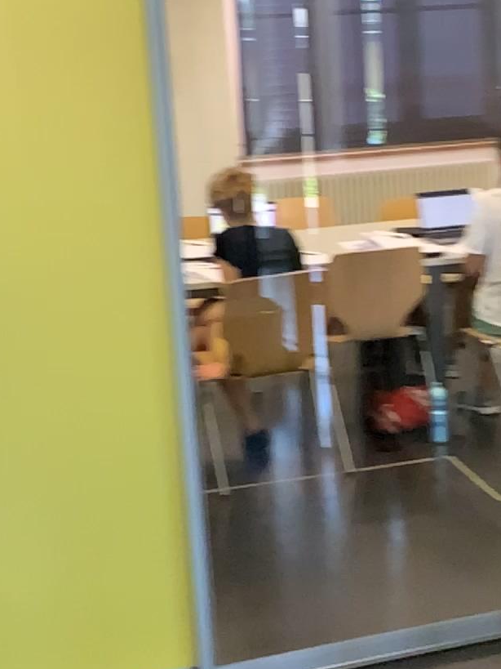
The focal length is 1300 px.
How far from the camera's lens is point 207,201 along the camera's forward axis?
4.74 metres

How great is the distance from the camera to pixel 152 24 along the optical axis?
10.1 ft

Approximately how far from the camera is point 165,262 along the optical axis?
324 cm

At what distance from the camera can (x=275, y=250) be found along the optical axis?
480cm

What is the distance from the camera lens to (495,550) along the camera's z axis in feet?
13.7

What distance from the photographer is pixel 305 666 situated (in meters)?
3.42

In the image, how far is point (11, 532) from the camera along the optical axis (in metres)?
3.28

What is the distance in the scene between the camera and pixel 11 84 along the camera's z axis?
305 cm
